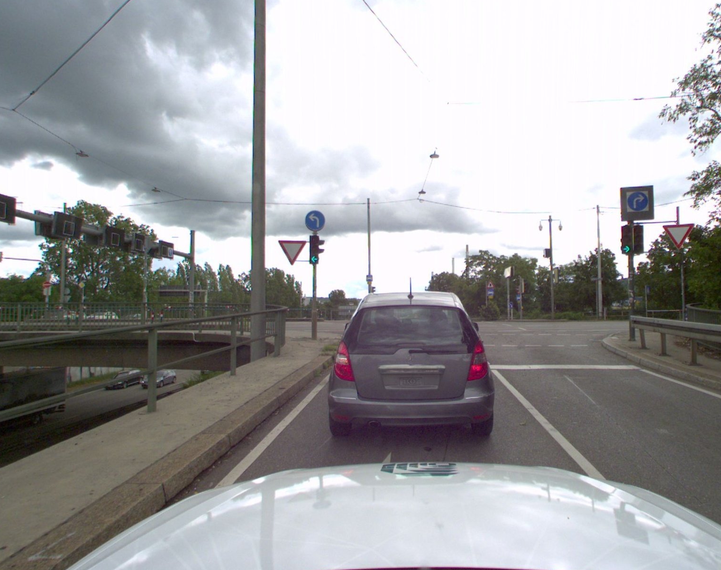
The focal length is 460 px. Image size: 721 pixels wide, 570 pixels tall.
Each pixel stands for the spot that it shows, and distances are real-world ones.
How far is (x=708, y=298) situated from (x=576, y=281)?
40.3 meters

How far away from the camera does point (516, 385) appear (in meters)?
7.40

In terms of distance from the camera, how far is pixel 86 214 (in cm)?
8039

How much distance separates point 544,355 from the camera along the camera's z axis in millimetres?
10896

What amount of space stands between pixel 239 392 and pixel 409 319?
8.42ft

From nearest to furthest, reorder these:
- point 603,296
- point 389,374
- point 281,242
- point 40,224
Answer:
point 389,374 < point 281,242 < point 40,224 < point 603,296

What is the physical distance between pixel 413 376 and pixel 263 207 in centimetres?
722

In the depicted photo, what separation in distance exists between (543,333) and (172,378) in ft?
140

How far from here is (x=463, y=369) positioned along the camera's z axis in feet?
14.5

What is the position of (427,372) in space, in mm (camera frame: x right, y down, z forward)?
(686, 865, 4508)

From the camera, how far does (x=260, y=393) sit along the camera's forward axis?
6407 mm

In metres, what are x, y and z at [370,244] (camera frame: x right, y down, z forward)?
(1.21, -3.85, 45.39)

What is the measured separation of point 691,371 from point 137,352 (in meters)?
17.3

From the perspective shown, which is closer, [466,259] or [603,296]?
[603,296]

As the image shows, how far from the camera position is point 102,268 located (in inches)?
3094

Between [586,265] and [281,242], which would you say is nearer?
[281,242]

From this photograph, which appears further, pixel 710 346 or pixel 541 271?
pixel 541 271

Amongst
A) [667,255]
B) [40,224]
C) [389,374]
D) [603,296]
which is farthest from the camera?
[603,296]

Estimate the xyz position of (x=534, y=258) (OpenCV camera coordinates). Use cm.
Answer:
(2240, -333, 5639)

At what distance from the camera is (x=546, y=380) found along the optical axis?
302 inches

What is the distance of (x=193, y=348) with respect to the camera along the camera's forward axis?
17.6 m

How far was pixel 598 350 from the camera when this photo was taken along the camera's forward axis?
11706mm

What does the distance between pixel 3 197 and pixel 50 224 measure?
11.2 ft
